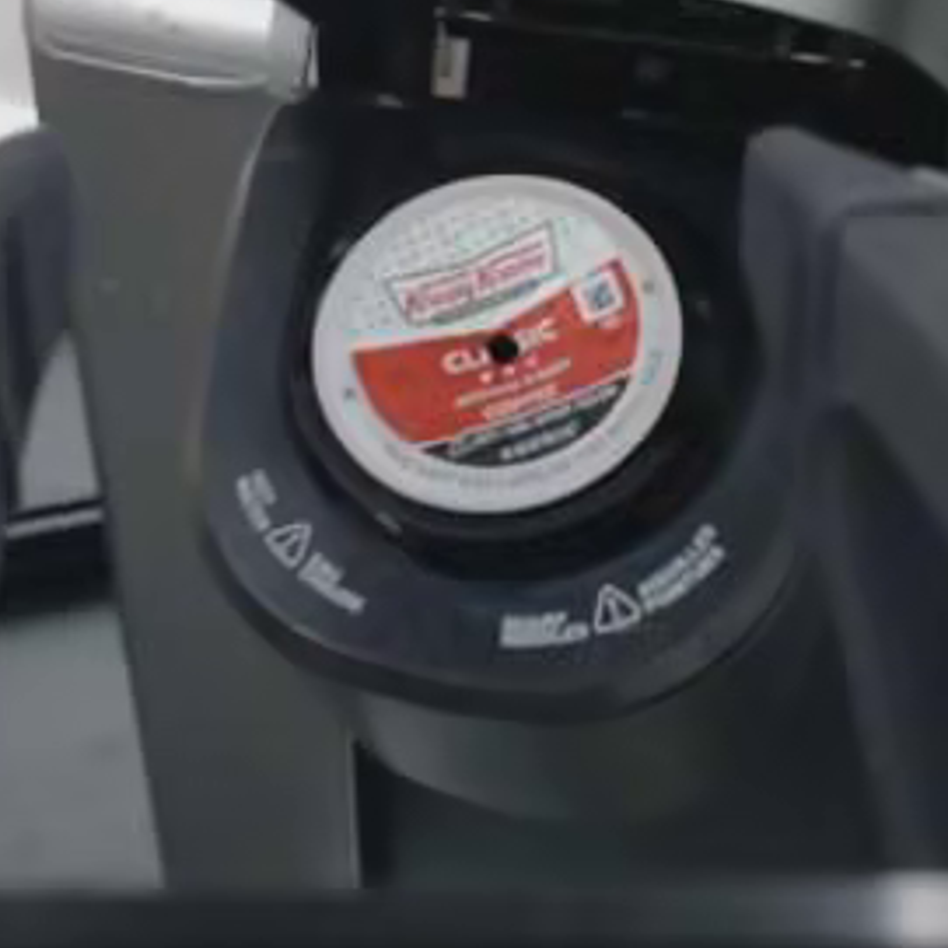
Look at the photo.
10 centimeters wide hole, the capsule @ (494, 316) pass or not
Yes

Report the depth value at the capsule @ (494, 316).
0.303 meters

